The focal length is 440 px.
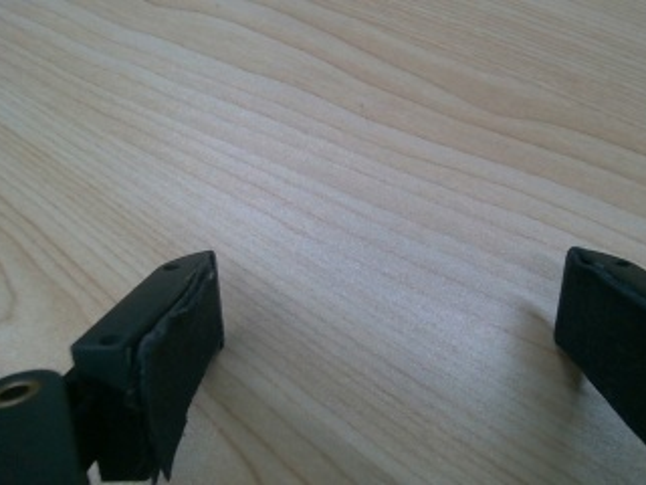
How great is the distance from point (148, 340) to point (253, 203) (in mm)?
68

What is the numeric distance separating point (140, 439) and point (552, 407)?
8.6 centimetres

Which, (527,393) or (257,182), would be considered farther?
(257,182)

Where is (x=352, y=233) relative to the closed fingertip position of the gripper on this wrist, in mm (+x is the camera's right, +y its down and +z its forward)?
(-8, -11, 9)

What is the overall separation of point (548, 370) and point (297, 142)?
9.4 centimetres

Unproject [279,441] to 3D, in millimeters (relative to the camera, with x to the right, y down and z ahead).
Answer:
(-9, 44, 97)

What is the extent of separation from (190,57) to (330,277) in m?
0.097

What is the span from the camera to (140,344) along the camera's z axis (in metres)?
0.063

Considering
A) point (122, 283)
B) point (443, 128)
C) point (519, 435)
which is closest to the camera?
point (519, 435)

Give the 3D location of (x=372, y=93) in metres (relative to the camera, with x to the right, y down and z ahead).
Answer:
(0.017, -0.049, 0.145)

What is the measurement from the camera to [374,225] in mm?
121

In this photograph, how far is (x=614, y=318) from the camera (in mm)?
72

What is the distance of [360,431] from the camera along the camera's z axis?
3.82 inches

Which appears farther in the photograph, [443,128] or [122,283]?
[443,128]

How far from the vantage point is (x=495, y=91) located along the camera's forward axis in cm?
14.2

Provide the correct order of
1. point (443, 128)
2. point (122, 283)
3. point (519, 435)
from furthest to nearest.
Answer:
point (443, 128)
point (122, 283)
point (519, 435)

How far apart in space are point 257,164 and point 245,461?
0.080m

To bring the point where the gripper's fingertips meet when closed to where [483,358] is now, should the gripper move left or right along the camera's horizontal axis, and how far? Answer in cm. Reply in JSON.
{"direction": "right", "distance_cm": 2.2}

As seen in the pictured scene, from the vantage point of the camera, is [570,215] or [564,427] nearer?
[564,427]

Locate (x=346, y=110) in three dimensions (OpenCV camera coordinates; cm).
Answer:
(0.8, -4.3, 14.2)

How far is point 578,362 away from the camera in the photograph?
8.5 centimetres

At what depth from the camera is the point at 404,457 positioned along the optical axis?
0.094 meters

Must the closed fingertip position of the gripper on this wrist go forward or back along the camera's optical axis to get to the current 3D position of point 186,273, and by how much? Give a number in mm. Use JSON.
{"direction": "back", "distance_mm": 30}

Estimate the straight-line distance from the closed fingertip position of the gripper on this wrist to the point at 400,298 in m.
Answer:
0.007

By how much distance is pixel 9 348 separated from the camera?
0.110m

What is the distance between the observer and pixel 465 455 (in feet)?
0.308
